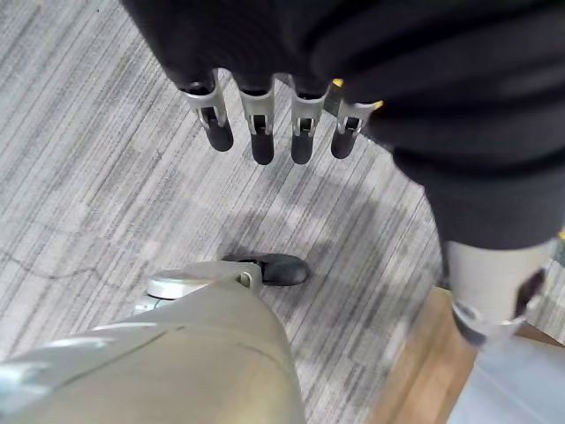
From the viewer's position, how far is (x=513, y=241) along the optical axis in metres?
0.062

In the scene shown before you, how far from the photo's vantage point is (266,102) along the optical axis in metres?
0.152

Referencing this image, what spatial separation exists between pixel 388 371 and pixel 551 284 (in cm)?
40.3

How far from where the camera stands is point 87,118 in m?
0.588

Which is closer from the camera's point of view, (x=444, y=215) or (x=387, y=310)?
(x=444, y=215)

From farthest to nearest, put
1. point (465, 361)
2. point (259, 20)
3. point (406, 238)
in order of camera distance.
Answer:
point (406, 238)
point (465, 361)
point (259, 20)

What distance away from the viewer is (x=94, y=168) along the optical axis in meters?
0.586

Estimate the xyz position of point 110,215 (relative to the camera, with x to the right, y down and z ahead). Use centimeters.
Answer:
(-37.4, -2.5, 58.5)

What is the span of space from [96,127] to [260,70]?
675 mm

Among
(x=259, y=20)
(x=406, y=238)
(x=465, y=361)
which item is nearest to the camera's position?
(x=259, y=20)

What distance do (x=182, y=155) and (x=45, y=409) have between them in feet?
1.899

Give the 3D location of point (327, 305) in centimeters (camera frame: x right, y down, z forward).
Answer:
(8.5, 16.7, 59.8)

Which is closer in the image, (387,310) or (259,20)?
(259,20)

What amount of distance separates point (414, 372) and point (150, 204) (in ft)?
2.100

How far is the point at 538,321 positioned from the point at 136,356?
793 millimetres

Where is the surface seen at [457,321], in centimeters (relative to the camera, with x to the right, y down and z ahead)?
(5.9, 3.3, 9.7)

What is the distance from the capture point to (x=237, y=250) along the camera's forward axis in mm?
592

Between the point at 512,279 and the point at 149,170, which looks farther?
the point at 149,170

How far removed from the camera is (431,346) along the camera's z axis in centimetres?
55.3

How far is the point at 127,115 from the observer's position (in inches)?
23.28

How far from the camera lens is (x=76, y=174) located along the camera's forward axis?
58.4 centimetres

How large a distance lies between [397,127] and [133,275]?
63.9 centimetres

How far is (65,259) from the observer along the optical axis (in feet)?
1.894
